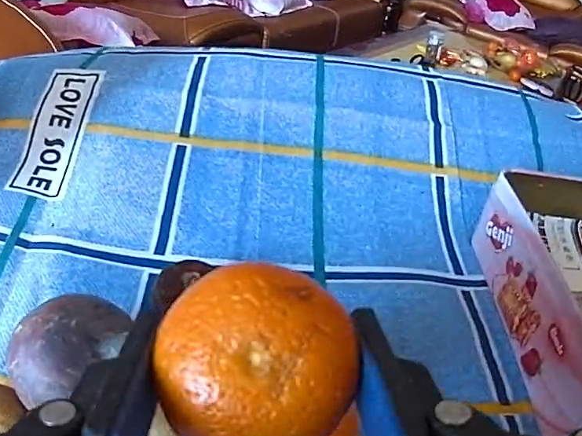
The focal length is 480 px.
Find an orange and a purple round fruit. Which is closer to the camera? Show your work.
Orange: at (254, 358), depth ≈ 8.7 cm
Purple round fruit: at (66, 334), depth ≈ 13.6 cm
Compare the depths: 8.7 < 13.6
Closer to the camera: orange
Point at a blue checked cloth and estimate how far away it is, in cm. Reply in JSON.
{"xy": [354, 174], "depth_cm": 27.5}
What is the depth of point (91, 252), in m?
0.23
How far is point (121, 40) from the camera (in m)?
1.23
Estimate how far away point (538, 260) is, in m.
0.18
